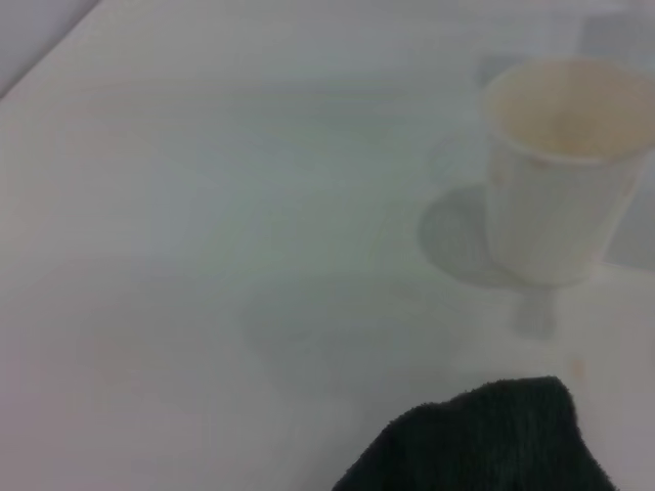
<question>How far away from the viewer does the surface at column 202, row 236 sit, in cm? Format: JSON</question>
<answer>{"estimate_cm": 33.2}</answer>
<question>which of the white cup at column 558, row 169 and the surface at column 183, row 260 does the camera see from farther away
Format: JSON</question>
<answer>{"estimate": "surface at column 183, row 260"}</answer>
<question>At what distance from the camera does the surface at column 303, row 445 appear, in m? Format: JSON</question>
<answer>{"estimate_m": 0.245}</answer>
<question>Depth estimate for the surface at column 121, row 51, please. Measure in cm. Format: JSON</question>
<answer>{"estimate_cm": 48.3}</answer>
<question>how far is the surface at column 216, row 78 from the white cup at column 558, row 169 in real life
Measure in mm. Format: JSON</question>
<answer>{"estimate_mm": 285}</answer>
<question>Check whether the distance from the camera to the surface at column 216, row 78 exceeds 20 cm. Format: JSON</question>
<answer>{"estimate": true}</answer>
